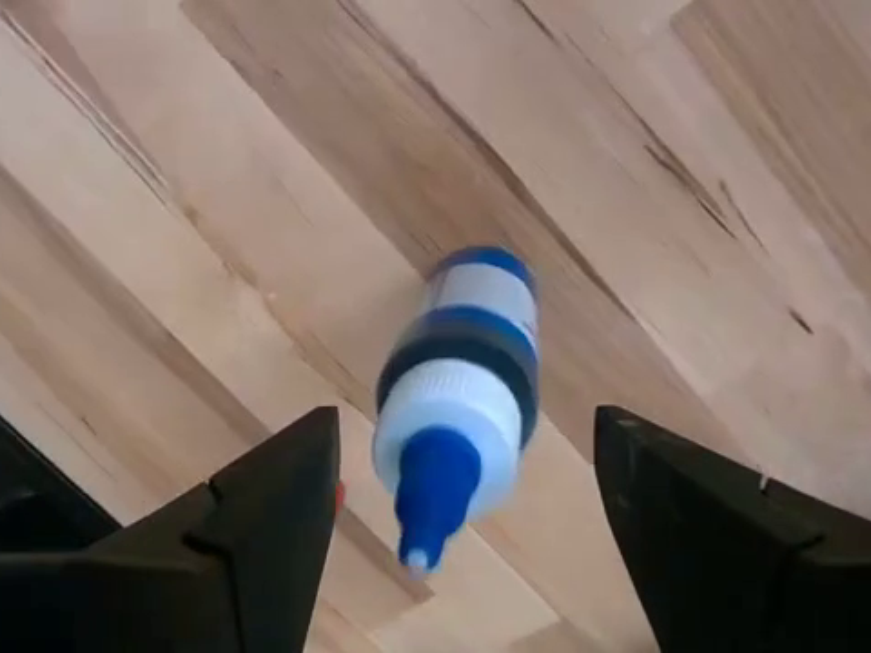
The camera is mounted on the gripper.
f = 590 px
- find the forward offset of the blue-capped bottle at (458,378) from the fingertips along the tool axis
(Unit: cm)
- 0.6 cm.
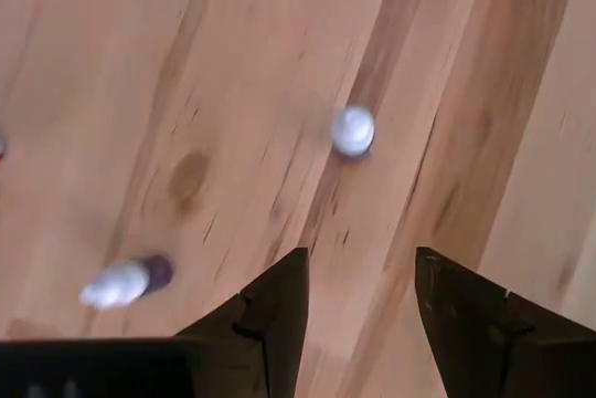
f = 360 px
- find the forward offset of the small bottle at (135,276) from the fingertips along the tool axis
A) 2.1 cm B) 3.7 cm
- B)
